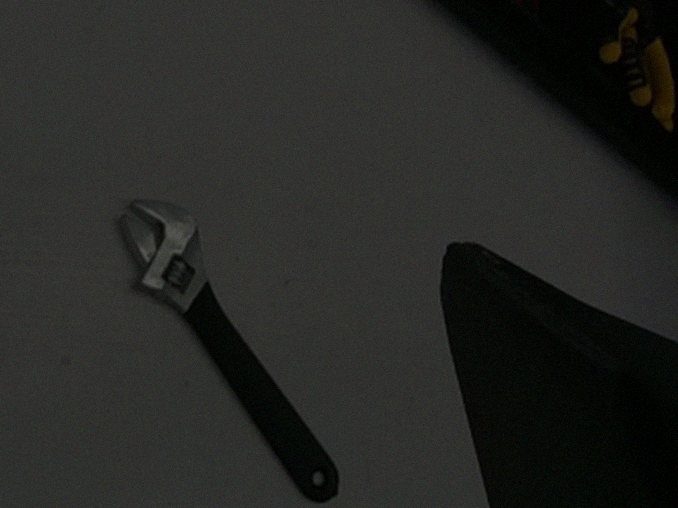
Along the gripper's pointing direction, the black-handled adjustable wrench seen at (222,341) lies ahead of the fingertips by 0.118 m.
